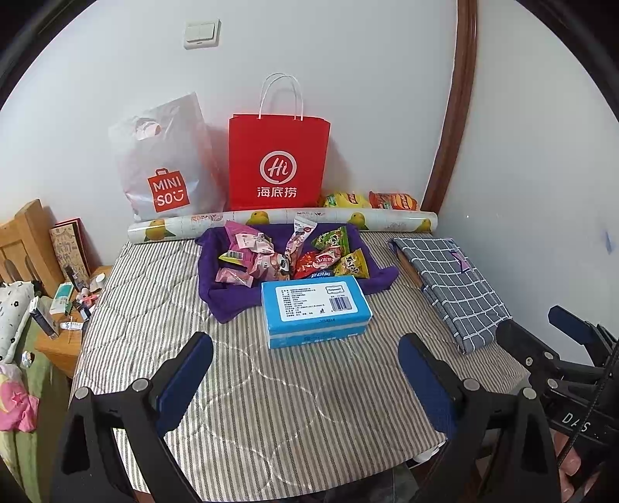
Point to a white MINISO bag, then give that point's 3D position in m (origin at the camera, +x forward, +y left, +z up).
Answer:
(163, 166), at (0.408, 0.306, 0.219)

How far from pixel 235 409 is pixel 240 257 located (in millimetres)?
277

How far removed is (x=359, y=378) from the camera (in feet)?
1.041

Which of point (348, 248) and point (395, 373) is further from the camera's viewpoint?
point (348, 248)

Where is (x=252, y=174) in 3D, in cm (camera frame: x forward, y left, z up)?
(51.0, 12.4, 21.9)

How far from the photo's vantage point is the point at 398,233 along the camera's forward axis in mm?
658

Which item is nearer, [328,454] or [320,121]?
[328,454]

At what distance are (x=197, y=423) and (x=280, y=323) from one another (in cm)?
18.1

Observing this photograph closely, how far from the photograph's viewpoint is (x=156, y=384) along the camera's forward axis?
6.7 cm

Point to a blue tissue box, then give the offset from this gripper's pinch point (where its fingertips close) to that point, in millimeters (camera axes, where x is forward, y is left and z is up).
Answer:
(314,310), offset (204, -13, -24)

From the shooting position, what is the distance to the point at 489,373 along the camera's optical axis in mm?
322

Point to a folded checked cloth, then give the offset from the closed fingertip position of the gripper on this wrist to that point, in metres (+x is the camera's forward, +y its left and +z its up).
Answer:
(453,286), offset (0.335, -0.336, -0.006)

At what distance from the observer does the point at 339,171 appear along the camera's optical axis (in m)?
0.678

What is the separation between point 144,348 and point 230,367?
15.1 centimetres

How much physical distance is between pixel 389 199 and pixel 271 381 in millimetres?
642

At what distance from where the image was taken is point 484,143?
1.692ft

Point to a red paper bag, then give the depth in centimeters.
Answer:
(279,163), 50.3 centimeters

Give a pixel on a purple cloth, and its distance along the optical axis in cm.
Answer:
(232, 302), 36.9 cm

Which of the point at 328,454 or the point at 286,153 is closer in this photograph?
the point at 328,454

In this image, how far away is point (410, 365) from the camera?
0.312 feet

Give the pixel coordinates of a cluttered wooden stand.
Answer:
[60, 347]

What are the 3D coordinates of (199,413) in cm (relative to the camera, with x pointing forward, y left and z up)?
(24.6, 13.9, -18.9)

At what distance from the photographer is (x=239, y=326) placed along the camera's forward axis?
0.366 metres
